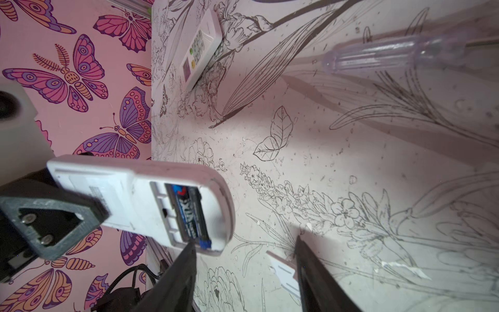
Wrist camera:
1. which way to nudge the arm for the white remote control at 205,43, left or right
left
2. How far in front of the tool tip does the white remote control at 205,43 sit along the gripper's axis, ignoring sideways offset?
25.5 cm
